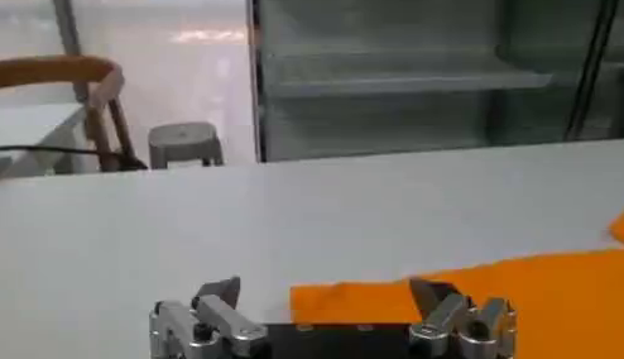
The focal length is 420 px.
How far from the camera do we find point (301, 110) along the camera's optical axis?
1.59 m

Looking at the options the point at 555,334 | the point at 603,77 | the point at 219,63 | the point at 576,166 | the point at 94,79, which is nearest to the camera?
the point at 555,334

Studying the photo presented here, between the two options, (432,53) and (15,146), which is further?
(432,53)

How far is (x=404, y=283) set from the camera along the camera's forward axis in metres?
0.32

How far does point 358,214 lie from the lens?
421mm

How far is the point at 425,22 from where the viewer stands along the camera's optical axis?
1531 millimetres

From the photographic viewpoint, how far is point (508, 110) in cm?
158.9

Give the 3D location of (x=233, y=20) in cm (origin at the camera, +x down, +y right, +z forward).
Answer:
(-60.9, -30.5, 159.7)

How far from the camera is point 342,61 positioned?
4.758ft

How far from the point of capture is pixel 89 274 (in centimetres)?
33.3

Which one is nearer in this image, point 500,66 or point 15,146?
point 15,146

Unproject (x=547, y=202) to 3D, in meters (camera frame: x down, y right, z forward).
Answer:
(0.025, 0.248, 0.442)

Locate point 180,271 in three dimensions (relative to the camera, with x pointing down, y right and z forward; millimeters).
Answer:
(75, -109, 338)

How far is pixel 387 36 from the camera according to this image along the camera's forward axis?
1.53 m

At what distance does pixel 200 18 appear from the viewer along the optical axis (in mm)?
1595

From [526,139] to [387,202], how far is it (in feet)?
4.16

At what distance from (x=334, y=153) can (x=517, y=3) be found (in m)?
0.85

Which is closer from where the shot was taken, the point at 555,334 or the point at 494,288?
the point at 555,334

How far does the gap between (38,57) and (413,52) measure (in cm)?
136.3

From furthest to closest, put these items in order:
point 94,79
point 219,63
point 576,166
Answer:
point 219,63 > point 94,79 > point 576,166

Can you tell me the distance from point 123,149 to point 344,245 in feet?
4.12

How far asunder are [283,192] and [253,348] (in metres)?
0.34

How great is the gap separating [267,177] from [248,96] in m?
1.28
